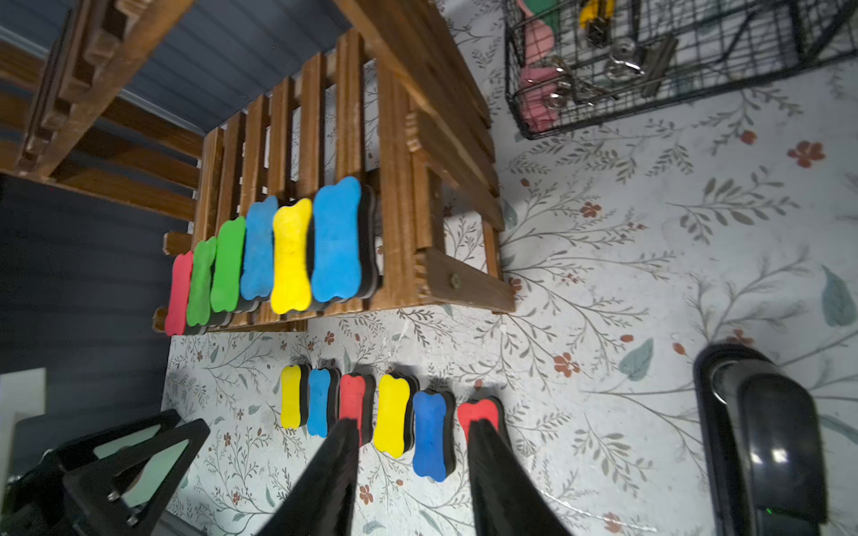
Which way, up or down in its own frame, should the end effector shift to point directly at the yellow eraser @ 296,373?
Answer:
down
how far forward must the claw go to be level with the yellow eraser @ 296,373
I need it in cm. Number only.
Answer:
23.5
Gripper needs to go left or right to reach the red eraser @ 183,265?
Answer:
left
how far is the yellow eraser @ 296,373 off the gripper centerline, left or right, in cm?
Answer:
left 16.1
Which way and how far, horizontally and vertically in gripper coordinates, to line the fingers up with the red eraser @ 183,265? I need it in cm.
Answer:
left 22.0, down 4.1
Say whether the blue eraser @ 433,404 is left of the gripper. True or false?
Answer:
False
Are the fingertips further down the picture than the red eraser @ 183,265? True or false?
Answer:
True
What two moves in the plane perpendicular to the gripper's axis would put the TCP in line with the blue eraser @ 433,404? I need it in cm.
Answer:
right 1.6, down 15.7
